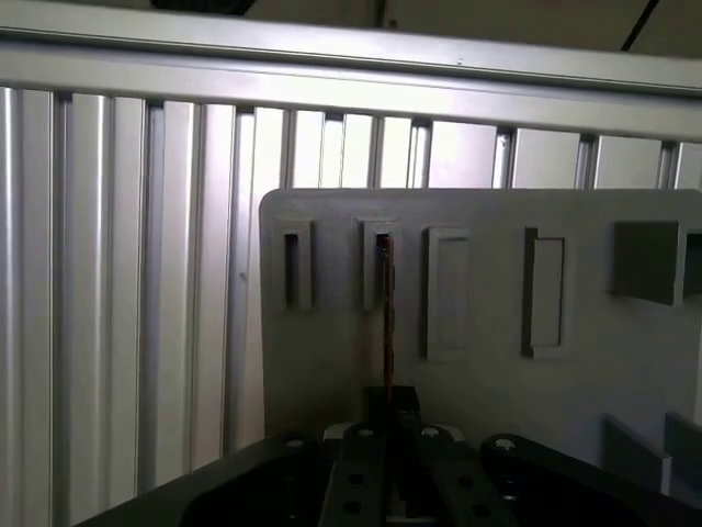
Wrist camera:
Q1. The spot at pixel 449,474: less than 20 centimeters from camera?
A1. yes

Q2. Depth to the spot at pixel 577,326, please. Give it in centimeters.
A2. 19.9 centimeters

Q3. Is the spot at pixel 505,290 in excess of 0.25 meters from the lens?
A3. no

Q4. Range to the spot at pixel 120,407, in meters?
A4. 0.202 meters

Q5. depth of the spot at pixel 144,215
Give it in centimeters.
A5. 19.5 centimeters

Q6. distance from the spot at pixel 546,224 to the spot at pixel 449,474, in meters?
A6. 0.136 meters

